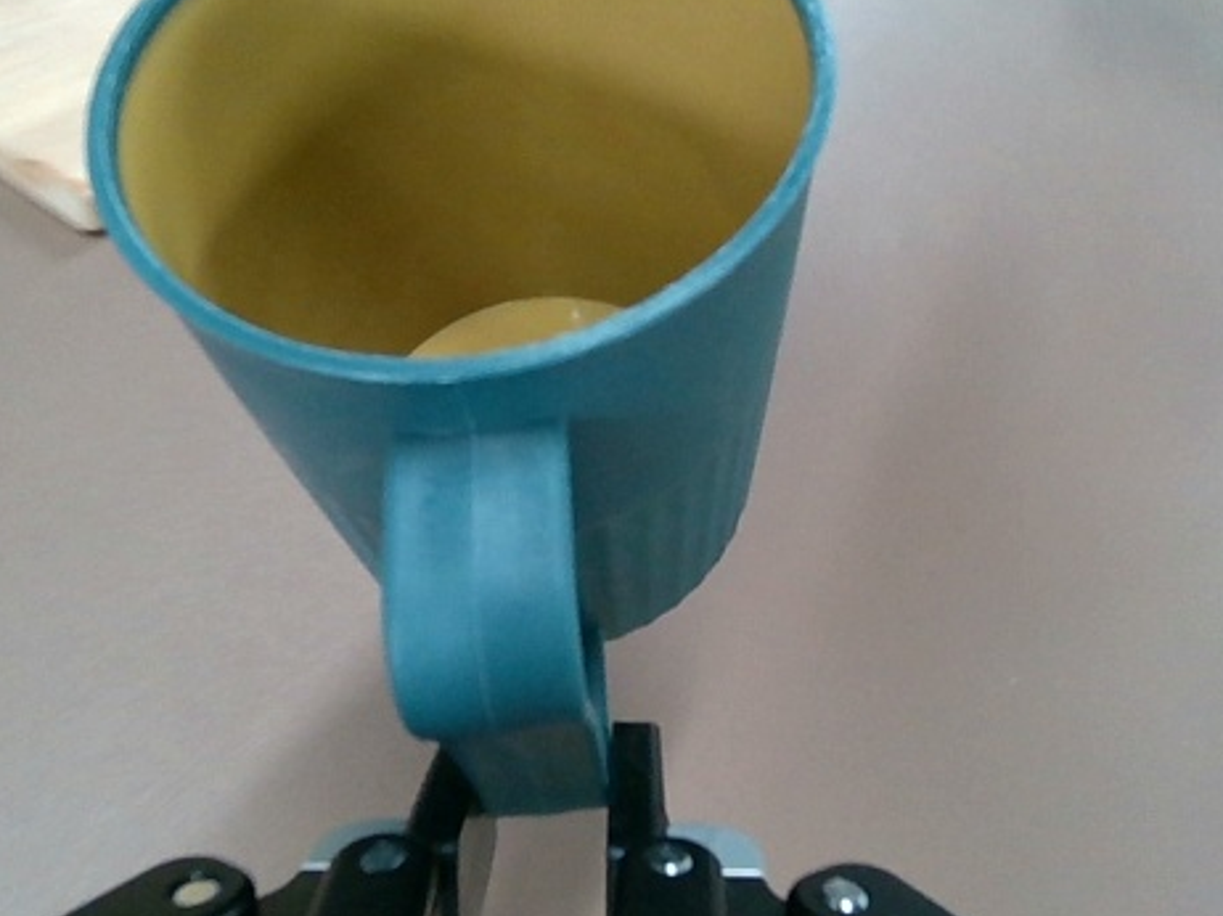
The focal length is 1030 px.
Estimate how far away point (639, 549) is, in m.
0.130
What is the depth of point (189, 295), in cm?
9.4
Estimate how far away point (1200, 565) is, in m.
0.430
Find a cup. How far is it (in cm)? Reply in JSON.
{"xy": [514, 88], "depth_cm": 15.1}
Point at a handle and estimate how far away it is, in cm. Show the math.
Pixel: (496, 671)
Opposite edges: (384, 634), (580, 616)
Size in the image = √((580 − 384)² + (634 − 616)²) = 197 px
Actual size ≈ 1.7 cm
Distance from the camera = focal length × actual size ÷ size in the image = 1030 × 1.7 ÷ 197 = 8.9 cm
